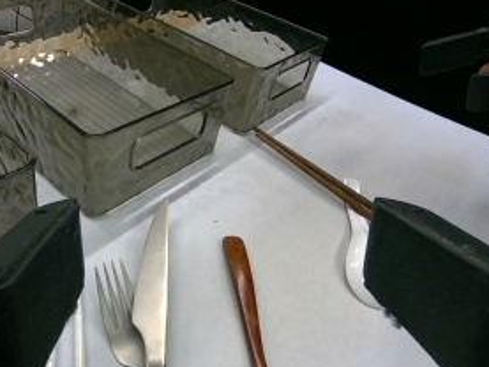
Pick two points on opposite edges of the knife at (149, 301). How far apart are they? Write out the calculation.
Actual size: about 1.9 cm
Edge pixels: (135, 301), (166, 301)
Apparent size = 166 - 135 = 31 px
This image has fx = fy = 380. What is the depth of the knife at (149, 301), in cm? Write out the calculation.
Distance = focal length * actual size / apparent size = 380 * 1.9 / 31 = 23.3 cm
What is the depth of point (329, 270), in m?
0.290
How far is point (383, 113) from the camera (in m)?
0.500
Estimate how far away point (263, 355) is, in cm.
22.8
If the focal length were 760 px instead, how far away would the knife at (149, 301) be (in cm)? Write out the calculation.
Distance = focal length * actual size / apparent size = 760 * 1.9 / 31 = 46.6 cm
